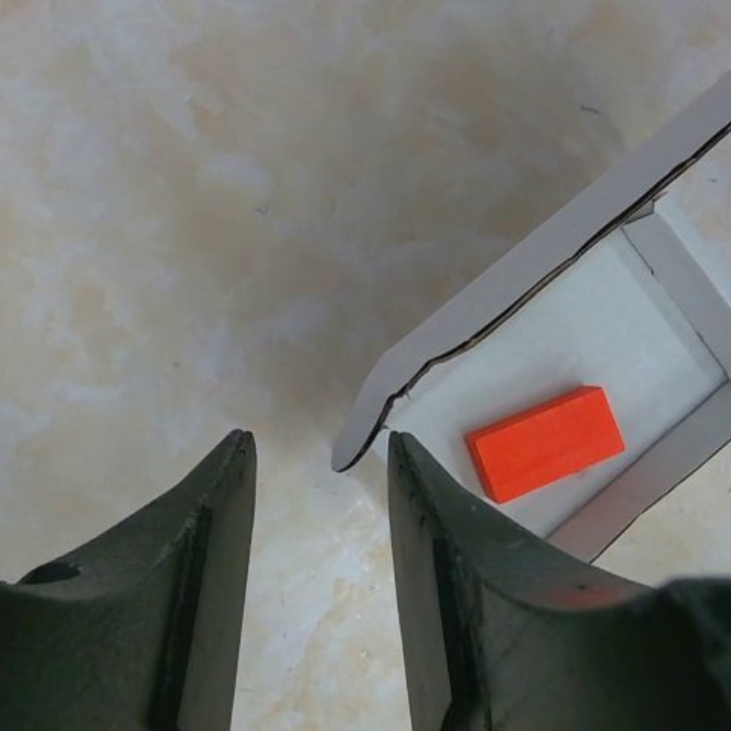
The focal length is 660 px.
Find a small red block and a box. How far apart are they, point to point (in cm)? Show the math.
Small red block: at (558, 437), depth ≈ 22.8 cm
Box: at (606, 308), depth ≈ 24.4 cm
Difference in the image plane ≈ 5.2 cm
Depth difference = 24.4 - 22.8 = 1.6 cm
Total distance = √(difference in the image plane² + depth difference²) = √(5.2² + 1.6²) = 5.4 cm
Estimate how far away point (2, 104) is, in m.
0.229
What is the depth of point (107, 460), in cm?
23.1
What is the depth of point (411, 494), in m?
0.108
